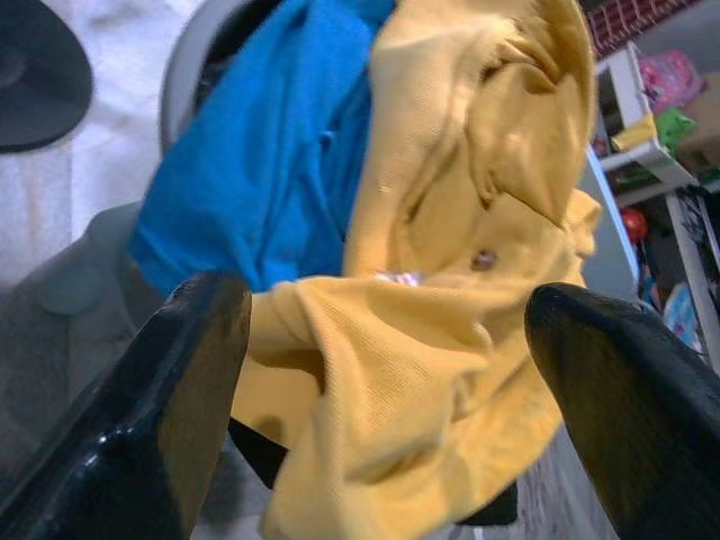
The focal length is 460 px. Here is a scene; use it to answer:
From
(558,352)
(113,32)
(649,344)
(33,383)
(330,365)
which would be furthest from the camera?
(113,32)

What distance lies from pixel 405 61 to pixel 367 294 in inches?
4.70

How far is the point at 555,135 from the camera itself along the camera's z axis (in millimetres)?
226

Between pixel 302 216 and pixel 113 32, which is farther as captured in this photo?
pixel 113 32

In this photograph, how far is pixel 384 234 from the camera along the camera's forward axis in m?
0.22

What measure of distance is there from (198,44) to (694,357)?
0.877 feet

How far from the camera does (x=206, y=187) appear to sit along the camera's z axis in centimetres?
20.8

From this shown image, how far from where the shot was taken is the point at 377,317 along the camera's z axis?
6.79 inches

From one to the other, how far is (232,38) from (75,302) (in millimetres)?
509

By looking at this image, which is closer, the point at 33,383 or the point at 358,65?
the point at 358,65

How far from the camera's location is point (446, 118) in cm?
21.3

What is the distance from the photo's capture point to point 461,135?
0.22 metres

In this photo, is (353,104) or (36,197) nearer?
(353,104)

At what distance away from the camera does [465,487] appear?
211 millimetres

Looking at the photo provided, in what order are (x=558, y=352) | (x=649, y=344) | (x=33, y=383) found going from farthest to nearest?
(x=33, y=383)
(x=558, y=352)
(x=649, y=344)

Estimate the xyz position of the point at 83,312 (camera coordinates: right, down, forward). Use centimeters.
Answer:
(-41.5, 6.3, 67.9)

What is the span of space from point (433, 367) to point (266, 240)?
10.1 centimetres

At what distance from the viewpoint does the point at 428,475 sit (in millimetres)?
187

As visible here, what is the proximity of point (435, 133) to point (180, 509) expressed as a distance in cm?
18.3

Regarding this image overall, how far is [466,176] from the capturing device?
0.736 ft

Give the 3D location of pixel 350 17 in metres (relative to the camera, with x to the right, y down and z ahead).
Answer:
(-0.007, -0.133, 0.241)

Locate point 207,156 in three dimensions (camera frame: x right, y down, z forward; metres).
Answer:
(-0.072, -0.052, 0.211)
